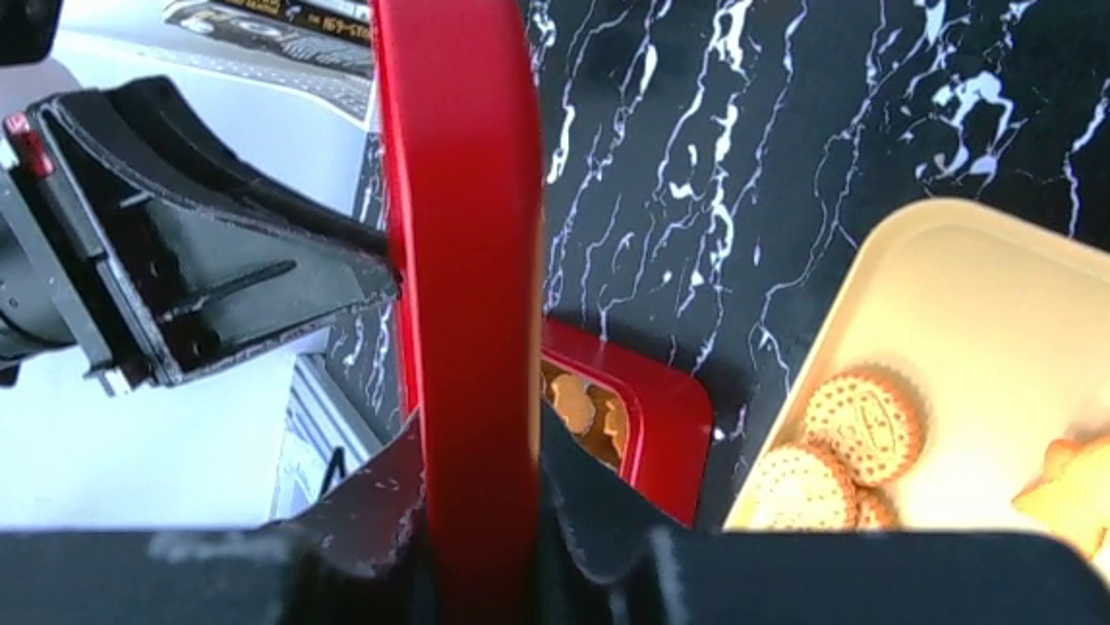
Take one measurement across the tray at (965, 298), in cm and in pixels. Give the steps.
Physical span ≈ 12.4 cm
Opposite edges: (900, 510), (1040, 229)
Apparent span = √((1040 − 900)² + (510 − 229)²) = 314 px
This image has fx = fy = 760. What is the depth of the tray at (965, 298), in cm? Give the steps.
Distance = focal length × physical span ÷ apparent span = 760 × 12.4 ÷ 314 = 30.0 cm
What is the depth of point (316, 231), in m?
0.259
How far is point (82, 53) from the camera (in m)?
0.605
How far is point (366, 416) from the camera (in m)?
0.735
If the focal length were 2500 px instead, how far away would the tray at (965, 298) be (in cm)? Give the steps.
Distance = focal length × physical span ÷ apparent span = 2500 × 12.4 ÷ 314 = 98.7 cm
